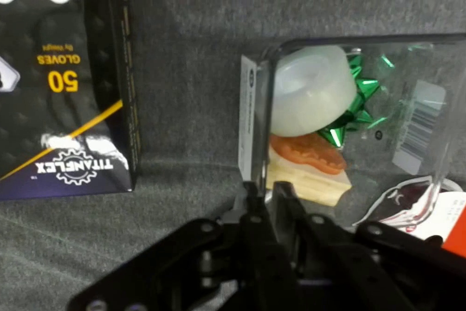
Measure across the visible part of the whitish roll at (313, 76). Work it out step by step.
Physical span ≈ 4.8 cm
Edge pixels: (313, 46), (313, 131)
Span in pixels = 131 - 46 = 85 px
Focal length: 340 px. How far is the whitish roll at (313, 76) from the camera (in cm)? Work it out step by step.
Depth = focal length · physical span / span in pixels = 340 · 4.8 / 85 = 19.2 cm
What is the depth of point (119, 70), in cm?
16.1
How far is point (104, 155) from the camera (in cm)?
17.7
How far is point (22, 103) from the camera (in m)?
0.16
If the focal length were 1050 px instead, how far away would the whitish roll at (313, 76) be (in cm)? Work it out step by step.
Depth = focal length · physical span / span in pixels = 1050 · 4.8 / 85 = 59.3 cm
